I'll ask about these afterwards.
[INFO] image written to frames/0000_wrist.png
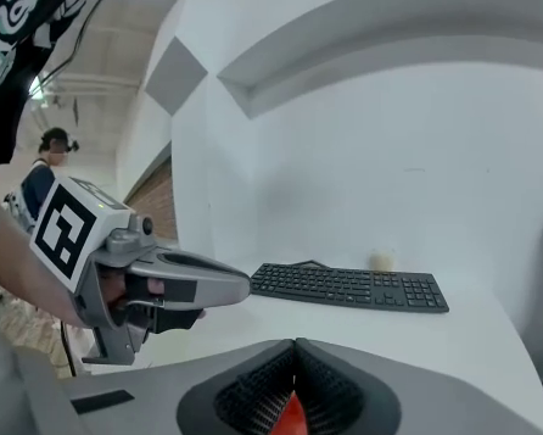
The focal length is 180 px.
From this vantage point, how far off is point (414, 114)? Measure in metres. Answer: 0.364 metres
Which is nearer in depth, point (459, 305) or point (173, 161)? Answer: point (459, 305)
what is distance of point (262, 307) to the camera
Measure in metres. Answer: 0.353 metres
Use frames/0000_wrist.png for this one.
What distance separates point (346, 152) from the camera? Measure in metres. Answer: 0.501 metres
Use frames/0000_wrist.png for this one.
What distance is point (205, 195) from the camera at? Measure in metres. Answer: 0.690 metres
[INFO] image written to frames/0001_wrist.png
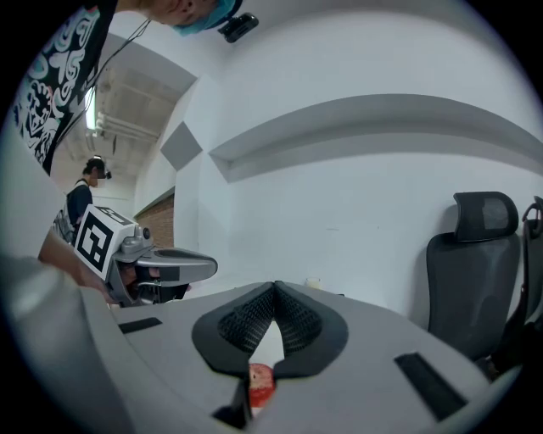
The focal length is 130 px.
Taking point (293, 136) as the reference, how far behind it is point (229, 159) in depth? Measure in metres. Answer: 0.196 metres
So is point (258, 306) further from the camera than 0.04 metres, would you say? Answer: yes
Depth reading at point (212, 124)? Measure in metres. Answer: 0.651 metres
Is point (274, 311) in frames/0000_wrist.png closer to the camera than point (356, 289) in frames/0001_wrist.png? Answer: yes
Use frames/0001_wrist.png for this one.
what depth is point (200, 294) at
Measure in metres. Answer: 0.492 metres
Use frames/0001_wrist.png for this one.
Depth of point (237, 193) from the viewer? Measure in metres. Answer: 0.744 metres
